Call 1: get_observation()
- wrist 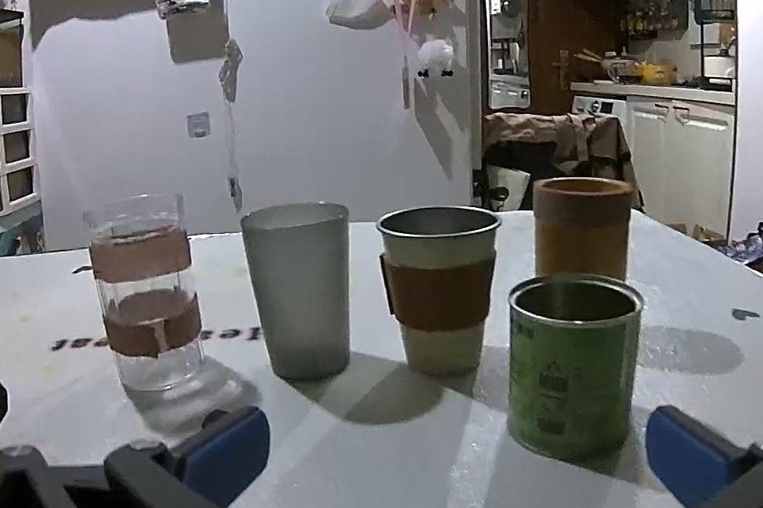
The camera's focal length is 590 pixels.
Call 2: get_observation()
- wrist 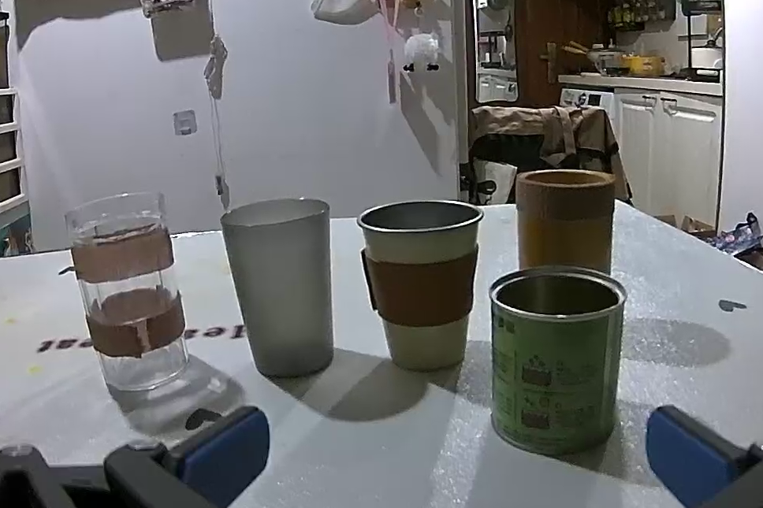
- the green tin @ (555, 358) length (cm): 10.9
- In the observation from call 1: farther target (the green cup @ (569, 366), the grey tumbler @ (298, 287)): grey tumbler
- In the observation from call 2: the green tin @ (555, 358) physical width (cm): 6.8
